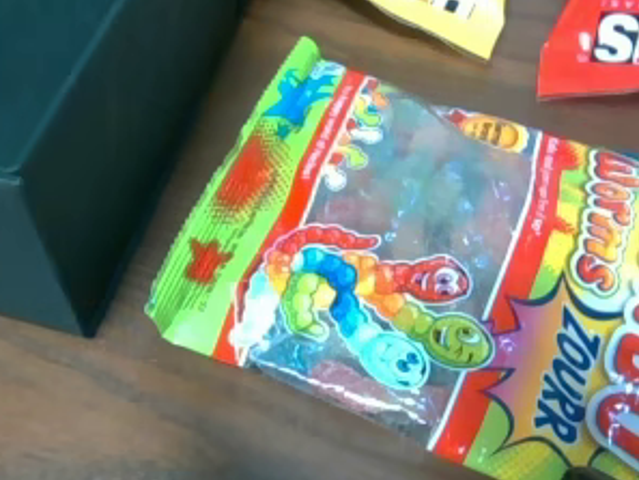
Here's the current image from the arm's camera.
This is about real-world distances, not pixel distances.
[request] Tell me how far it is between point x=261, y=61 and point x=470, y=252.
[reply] 132 millimeters
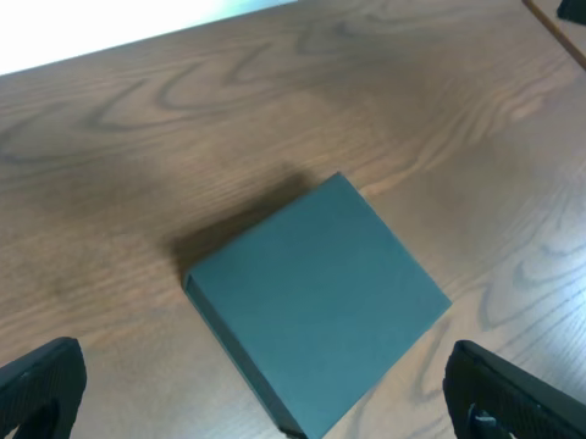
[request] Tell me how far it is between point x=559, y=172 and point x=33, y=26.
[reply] 801 millimeters
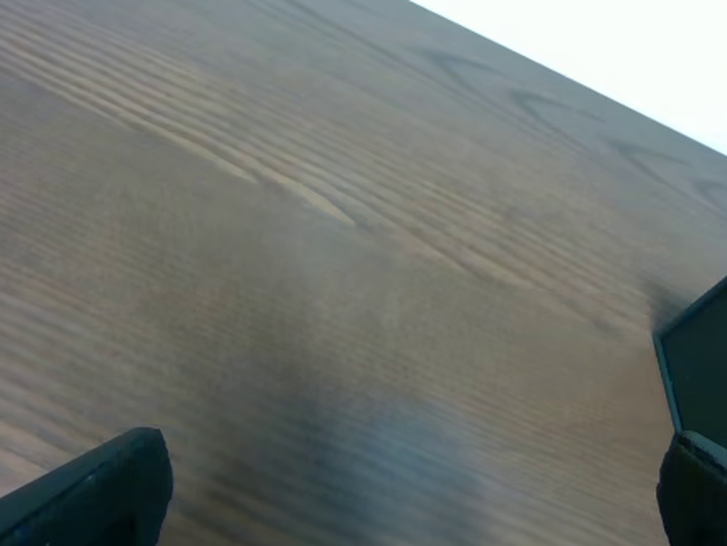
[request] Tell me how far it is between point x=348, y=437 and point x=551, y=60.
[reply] 504 millimeters
